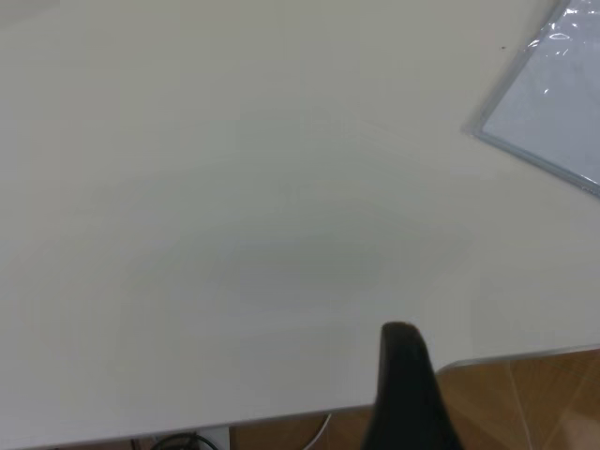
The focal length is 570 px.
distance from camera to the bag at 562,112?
Somewhere near 56 centimeters.
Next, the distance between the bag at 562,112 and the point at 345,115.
Straight line: 21 centimeters.
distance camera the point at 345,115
Roughly 57 centimeters from the viewpoint.
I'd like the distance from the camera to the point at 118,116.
That's 58 centimeters.
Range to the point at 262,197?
Somewhere near 53 centimeters.
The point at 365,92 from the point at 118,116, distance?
It's about 25 centimeters.
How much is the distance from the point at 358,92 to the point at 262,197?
It's about 15 centimeters.
